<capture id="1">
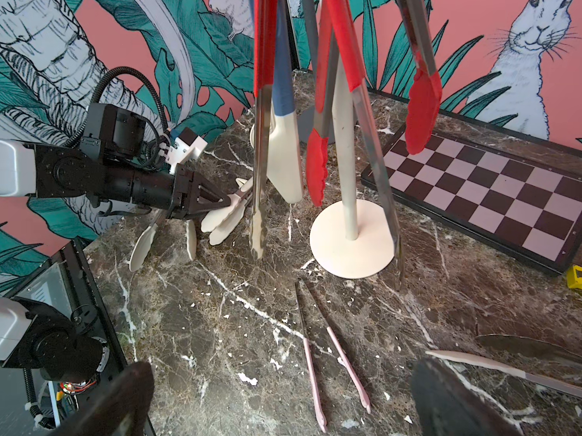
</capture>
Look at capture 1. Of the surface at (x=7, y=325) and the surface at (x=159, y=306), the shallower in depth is the surface at (x=7, y=325).
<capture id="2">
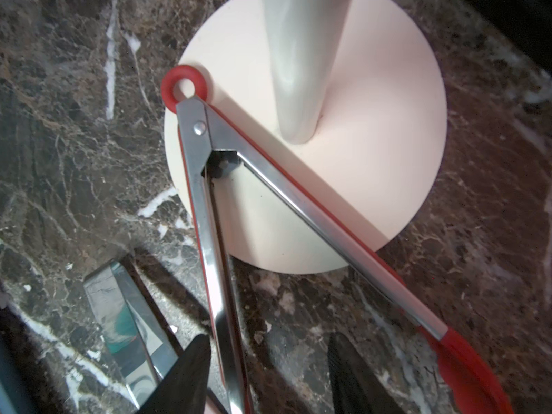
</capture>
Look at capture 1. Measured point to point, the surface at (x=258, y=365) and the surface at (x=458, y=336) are 263 millimetres apart.
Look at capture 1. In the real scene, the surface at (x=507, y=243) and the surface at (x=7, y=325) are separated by 627 millimetres, point to point.
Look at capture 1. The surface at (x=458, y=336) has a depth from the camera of 334 millimetres.
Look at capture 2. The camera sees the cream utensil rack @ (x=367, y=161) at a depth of 116 millimetres.
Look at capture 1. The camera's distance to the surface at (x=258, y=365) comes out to 364 millimetres.
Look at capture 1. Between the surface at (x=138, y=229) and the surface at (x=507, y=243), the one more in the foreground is the surface at (x=507, y=243).
